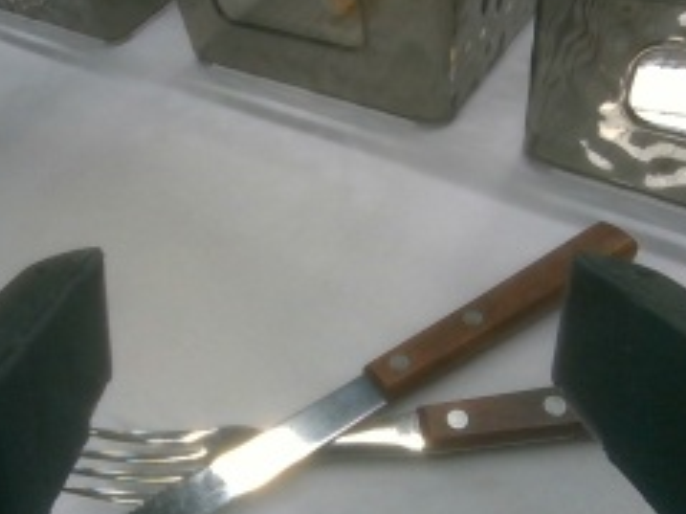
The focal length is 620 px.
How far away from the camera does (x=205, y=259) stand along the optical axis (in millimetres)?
241

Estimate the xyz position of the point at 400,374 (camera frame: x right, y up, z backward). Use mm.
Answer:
(16, -35, -188)

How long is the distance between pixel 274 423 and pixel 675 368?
137 millimetres

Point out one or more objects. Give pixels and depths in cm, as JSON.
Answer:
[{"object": "brown-handled silver fork", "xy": [486, 423], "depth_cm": 17.8}, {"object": "brown-handled steak knife", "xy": [357, 406], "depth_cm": 18.7}]

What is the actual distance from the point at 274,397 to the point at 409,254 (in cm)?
7.2

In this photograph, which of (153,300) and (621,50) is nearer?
(621,50)

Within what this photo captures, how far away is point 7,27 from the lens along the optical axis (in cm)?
38.7

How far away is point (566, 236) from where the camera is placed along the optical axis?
22.9cm

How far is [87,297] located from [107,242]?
0.18 m

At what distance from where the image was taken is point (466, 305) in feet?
0.66

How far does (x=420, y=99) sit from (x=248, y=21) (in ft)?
0.30

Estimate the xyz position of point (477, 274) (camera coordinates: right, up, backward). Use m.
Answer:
(0.046, -0.006, -0.223)

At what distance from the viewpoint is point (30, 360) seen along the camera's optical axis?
6.8cm

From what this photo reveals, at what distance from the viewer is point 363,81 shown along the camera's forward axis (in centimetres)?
27.2

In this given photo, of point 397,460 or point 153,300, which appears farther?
point 153,300

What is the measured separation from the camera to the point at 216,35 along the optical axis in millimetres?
305

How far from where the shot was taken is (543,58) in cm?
21.6

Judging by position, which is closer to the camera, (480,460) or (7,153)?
(480,460)
